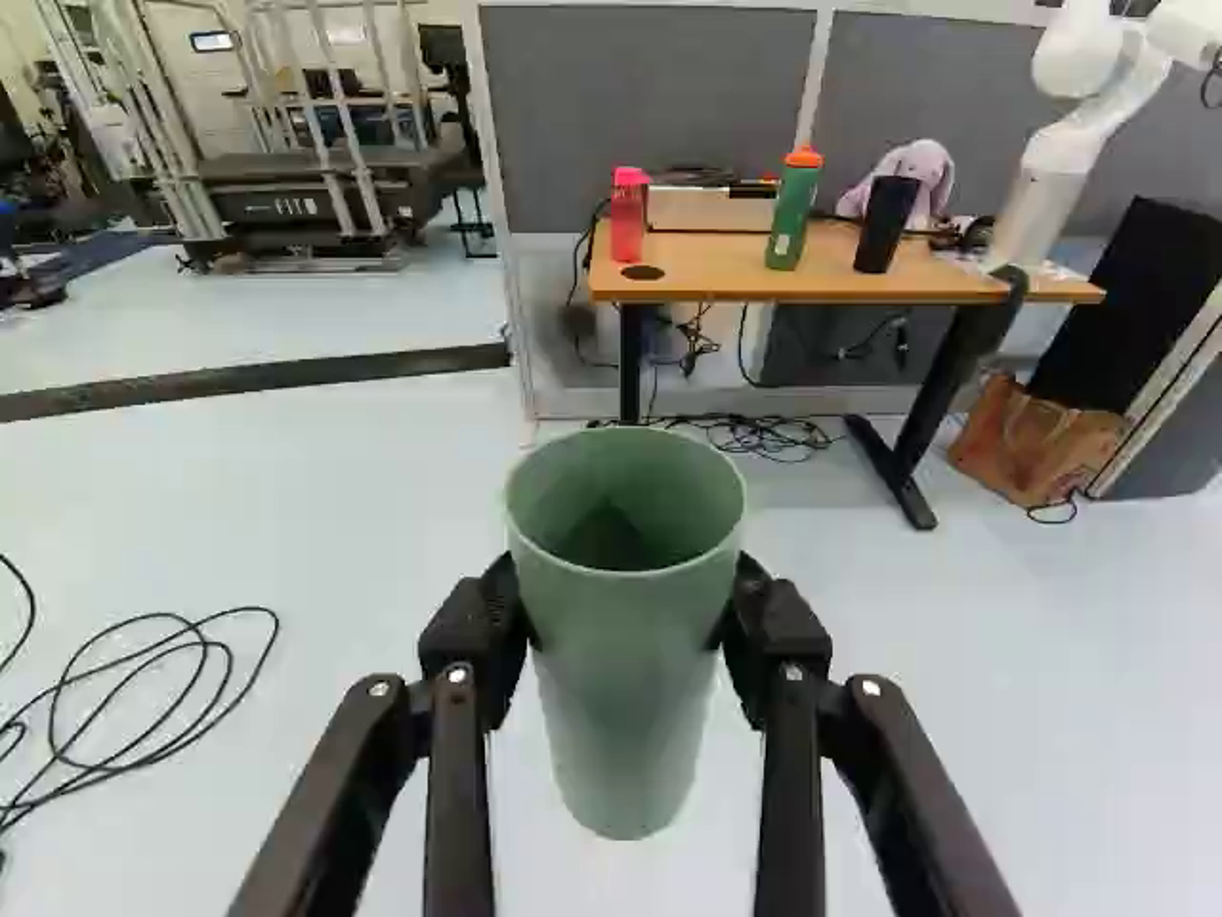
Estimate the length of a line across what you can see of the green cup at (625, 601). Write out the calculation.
Real size ≈ 16.9 cm
Edge pixels: (625, 426), (625, 837)
Size in pixels = 837 − 426 = 411 px
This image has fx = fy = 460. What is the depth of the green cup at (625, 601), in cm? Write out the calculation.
Distance = focal length × real size / size in pixels = 460 × 16.9 / 411 = 18.9 cm
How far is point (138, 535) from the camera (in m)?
1.255
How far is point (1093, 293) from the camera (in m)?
0.905
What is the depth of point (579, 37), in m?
1.064
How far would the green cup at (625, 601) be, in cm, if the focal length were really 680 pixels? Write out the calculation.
Distance = focal length × real size / size in pixels = 680 × 16.9 / 411 = 28.0 cm
